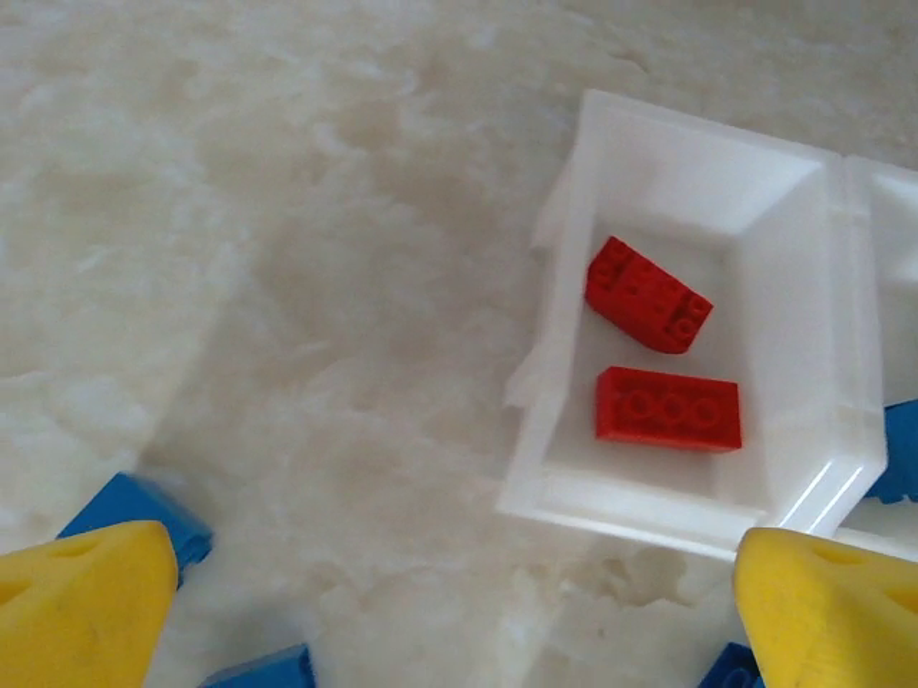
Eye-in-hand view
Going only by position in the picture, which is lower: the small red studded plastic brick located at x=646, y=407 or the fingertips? The fingertips.
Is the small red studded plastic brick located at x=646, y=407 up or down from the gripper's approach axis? Down.
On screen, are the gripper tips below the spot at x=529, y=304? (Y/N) Y.
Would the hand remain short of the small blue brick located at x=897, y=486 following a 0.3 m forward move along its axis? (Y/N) N.
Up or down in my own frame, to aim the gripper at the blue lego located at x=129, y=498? Down.
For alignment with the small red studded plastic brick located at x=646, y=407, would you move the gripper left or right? Right.
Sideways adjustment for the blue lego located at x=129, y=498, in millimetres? Left: 125 mm.
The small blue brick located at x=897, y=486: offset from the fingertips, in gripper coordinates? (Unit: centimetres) Right: 20.9 cm, down: 10.2 cm, forward: 14.0 cm.
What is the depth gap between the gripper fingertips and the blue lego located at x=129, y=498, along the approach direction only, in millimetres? Approximately 98 mm.
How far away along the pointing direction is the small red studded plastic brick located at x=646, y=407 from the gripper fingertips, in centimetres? Approximately 15.4 cm.
